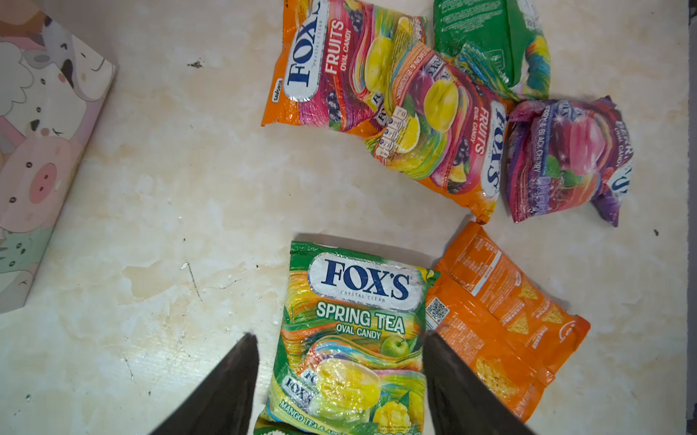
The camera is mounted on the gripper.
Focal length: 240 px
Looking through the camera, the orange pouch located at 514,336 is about 225 millimeters away.
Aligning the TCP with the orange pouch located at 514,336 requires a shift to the right.
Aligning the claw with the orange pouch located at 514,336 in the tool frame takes 160 millimeters right and 111 millimeters down.
